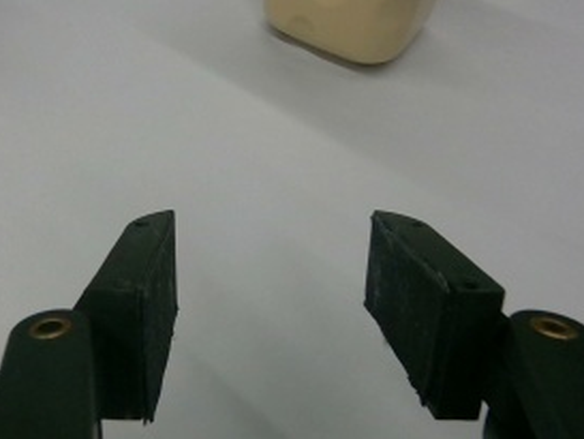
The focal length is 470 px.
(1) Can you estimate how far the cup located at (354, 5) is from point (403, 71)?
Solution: 2.0 in
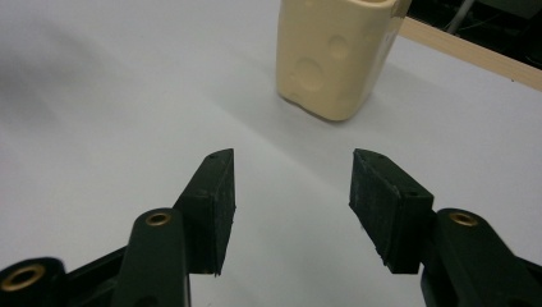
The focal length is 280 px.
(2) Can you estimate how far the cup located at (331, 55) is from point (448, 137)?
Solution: 5.5 in
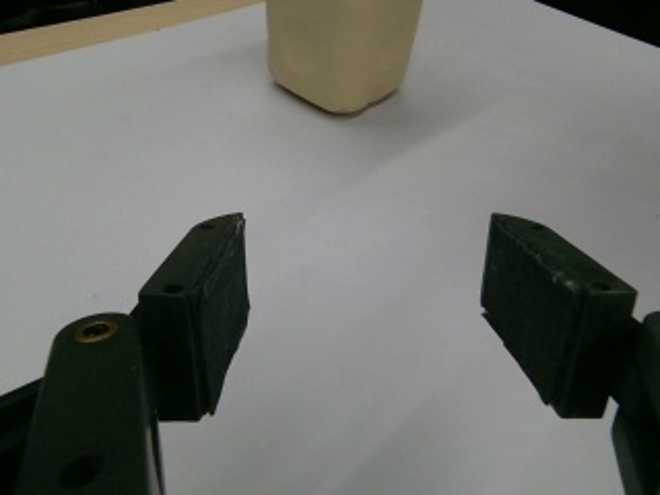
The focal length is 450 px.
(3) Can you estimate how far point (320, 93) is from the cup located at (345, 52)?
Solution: 1.4 in
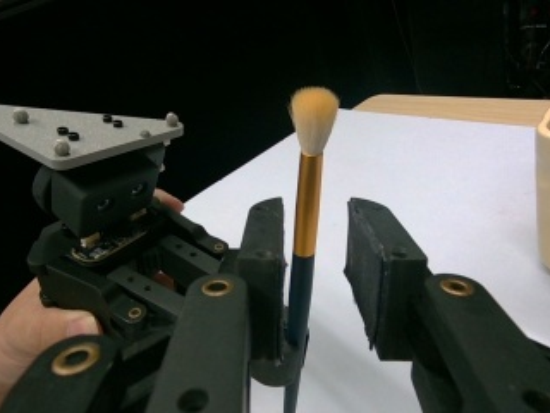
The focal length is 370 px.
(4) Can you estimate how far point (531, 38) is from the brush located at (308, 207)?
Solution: 79.7 in
